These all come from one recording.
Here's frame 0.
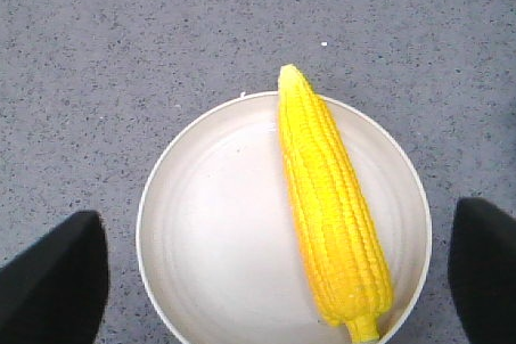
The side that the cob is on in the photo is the right.
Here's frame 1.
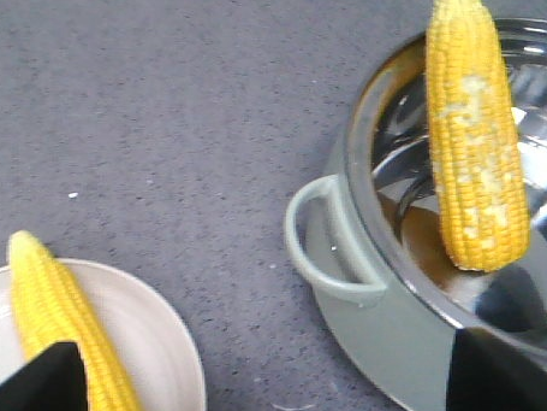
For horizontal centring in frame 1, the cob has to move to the left.
